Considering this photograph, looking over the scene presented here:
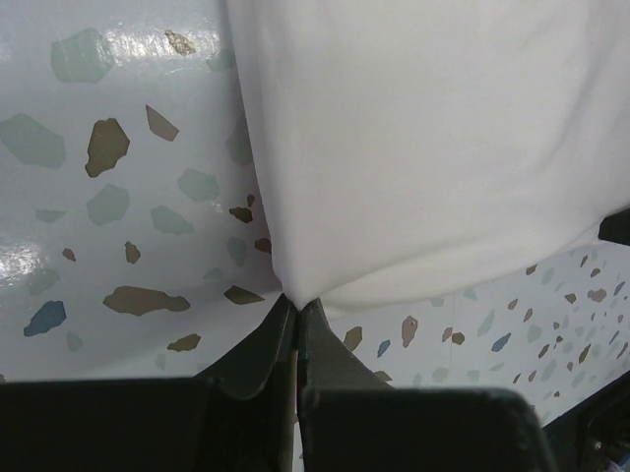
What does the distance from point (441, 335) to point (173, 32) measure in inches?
8.36

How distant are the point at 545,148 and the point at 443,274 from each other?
90mm

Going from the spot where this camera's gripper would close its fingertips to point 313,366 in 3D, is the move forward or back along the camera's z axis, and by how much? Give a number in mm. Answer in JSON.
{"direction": "back", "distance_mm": 68}

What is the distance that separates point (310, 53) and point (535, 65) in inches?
4.87

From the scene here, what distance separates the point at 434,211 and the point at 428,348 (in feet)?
0.325

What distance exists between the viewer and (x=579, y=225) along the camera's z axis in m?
0.237

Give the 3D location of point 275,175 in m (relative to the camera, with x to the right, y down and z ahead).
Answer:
(-0.017, -0.024, 0.143)

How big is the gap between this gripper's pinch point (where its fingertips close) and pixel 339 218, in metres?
0.038

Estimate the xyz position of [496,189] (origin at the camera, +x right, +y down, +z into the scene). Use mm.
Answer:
(90, -26, 196)

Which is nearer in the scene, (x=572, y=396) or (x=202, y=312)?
(x=202, y=312)

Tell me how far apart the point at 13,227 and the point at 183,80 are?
0.244ft

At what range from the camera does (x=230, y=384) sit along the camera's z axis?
6.8 centimetres

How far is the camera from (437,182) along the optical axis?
7.15 inches

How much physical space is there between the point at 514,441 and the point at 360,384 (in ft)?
0.149

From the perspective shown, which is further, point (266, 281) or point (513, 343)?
point (513, 343)

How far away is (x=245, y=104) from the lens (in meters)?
0.142

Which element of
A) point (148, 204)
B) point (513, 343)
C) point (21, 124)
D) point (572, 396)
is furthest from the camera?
point (572, 396)

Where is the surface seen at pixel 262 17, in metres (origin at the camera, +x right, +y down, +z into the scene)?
(-0.020, -0.077, 0.131)

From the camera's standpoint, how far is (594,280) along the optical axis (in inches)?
12.17

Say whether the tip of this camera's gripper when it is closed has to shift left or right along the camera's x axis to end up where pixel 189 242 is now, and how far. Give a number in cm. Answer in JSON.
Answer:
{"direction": "left", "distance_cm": 4.4}

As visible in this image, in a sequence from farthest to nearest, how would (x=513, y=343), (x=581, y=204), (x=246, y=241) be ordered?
1. (x=513, y=343)
2. (x=581, y=204)
3. (x=246, y=241)

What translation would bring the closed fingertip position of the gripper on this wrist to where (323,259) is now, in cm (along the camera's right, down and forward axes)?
(0.9, -1.6, 0.6)

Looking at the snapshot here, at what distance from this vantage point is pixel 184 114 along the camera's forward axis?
137 millimetres

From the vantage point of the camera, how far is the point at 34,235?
0.127 m

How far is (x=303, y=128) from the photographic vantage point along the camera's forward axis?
14.7 cm

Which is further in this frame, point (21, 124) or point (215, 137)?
point (215, 137)

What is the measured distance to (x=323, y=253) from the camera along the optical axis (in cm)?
15.5
